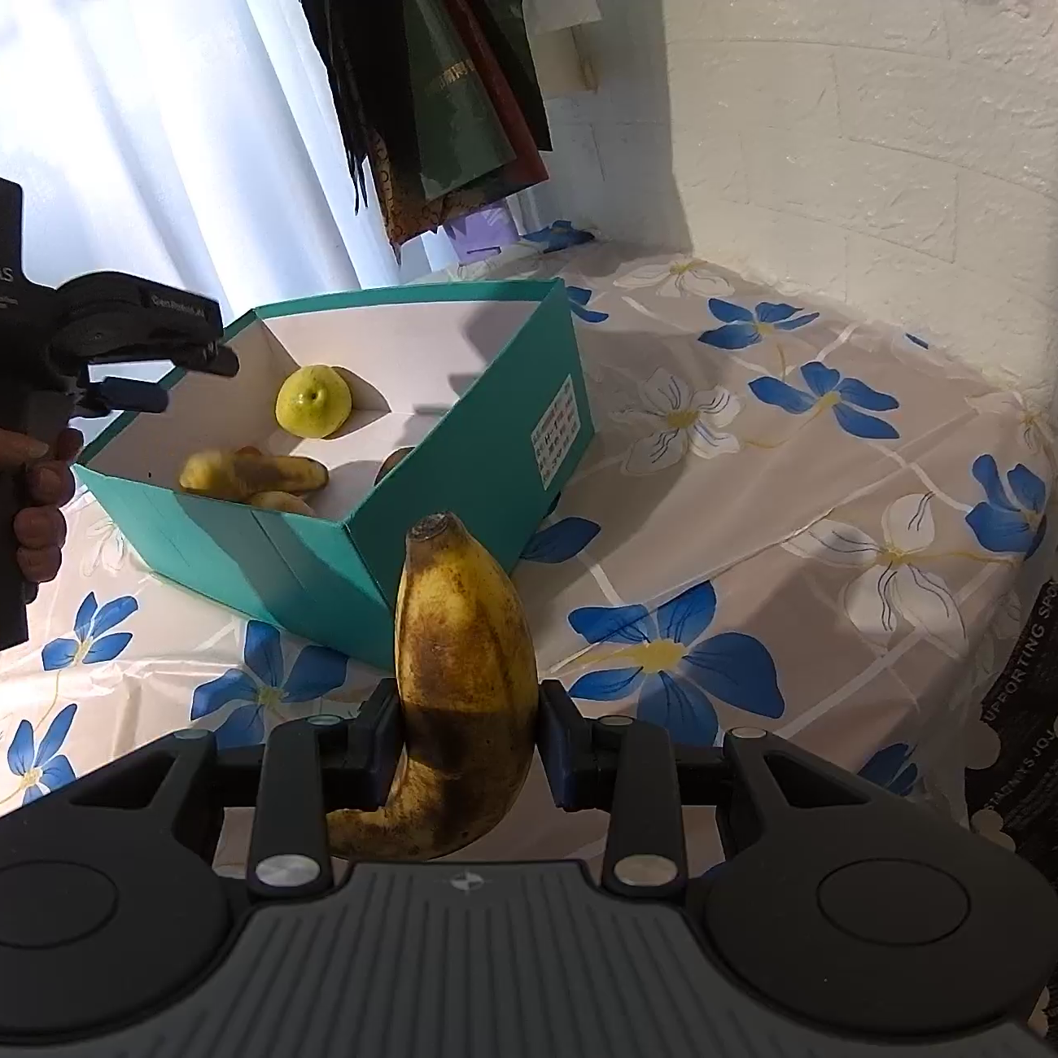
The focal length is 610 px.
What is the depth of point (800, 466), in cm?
31.8
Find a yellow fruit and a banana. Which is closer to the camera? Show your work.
Yellow fruit: at (312, 402), depth ≈ 44.8 cm
Banana: at (466, 662), depth ≈ 11.2 cm
Comparison: 11.2 < 44.8
Closer: banana
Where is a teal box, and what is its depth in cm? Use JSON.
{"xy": [516, 413], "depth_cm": 29.6}
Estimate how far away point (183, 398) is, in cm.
43.6
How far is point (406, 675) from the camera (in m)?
0.116
